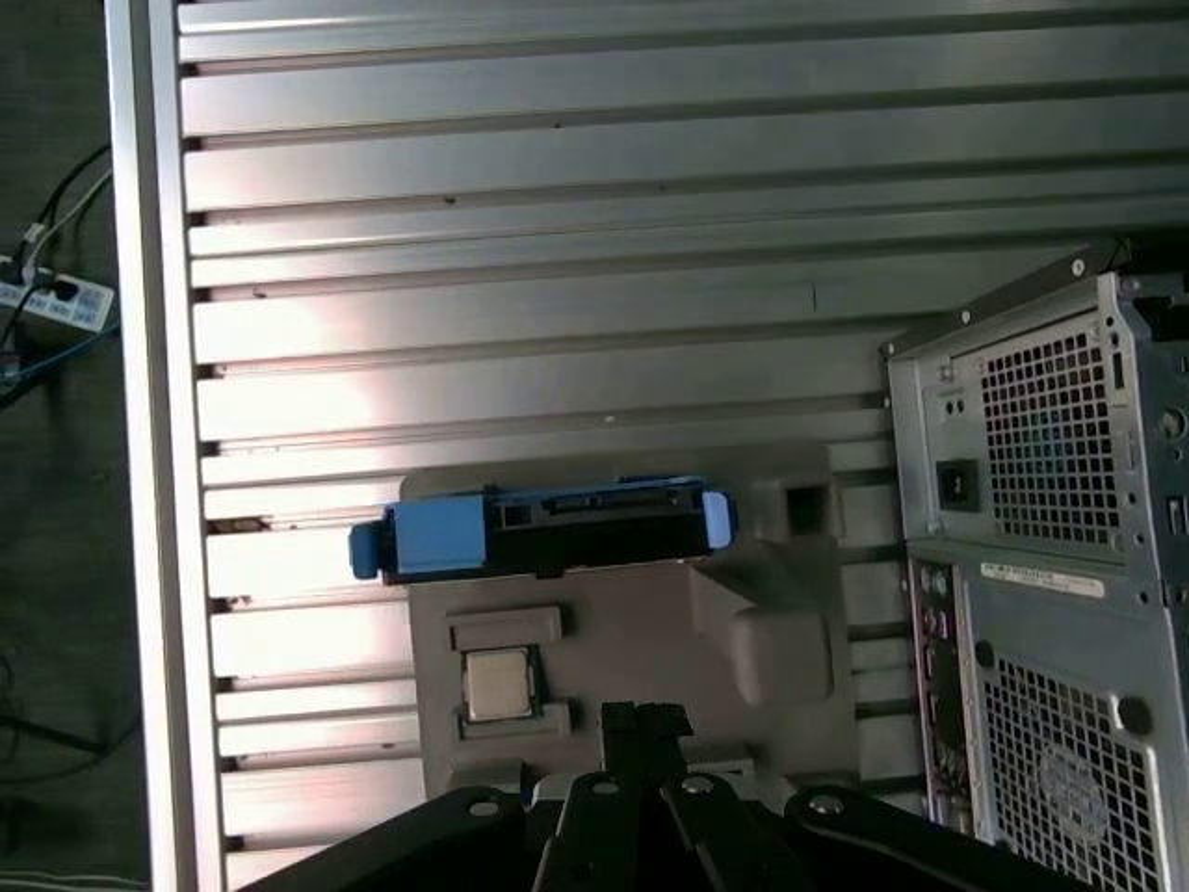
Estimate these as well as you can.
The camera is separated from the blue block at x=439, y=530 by 21.7 cm.
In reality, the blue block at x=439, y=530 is 2.6 cm wide.
